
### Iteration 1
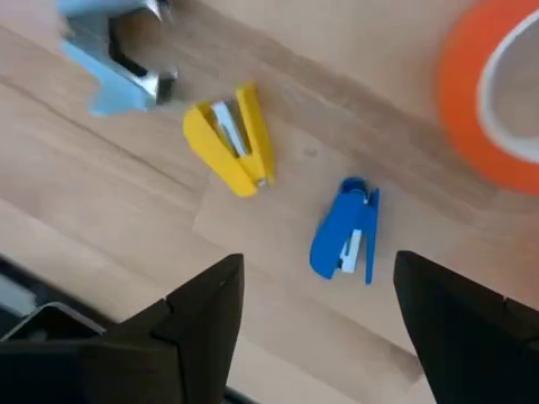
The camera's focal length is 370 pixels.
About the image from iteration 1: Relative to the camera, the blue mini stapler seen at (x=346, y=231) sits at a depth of 13.6 cm.
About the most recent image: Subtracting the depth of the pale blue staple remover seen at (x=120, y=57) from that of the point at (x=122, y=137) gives 3.3 cm.

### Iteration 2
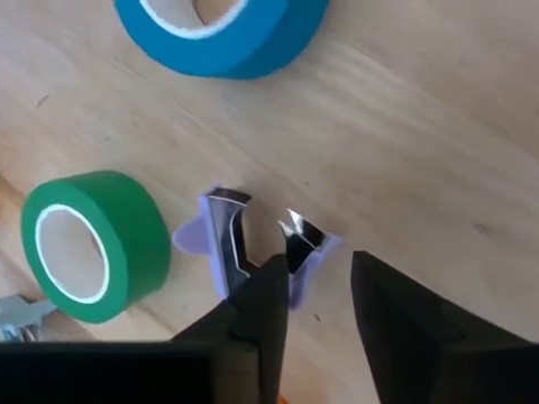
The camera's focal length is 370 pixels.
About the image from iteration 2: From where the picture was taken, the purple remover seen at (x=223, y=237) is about 12.1 cm away.

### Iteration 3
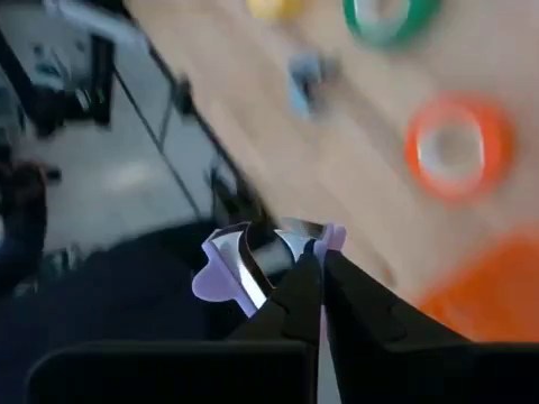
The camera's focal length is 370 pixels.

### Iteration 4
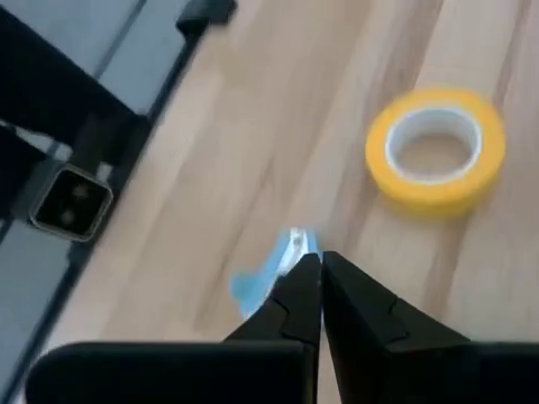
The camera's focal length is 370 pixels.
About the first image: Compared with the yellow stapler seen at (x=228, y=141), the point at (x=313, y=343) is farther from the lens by 4.9 cm.
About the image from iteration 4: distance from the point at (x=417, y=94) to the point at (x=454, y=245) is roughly 7.7 cm

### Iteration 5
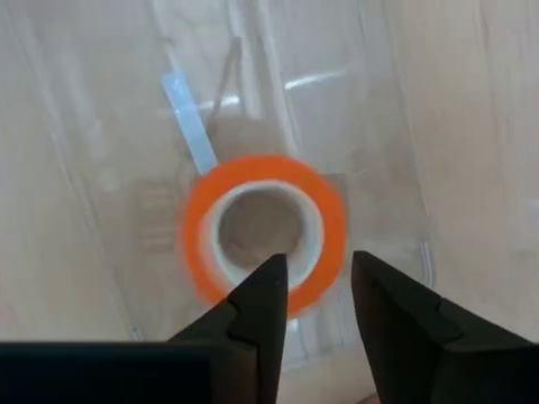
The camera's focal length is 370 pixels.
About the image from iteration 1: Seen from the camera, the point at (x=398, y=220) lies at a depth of 14.6 cm.
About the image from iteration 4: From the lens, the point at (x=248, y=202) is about 23.3 cm away.
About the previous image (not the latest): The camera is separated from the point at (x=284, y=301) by 7.2 cm.
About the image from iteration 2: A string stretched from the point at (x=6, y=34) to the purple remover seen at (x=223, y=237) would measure 15.1 cm.
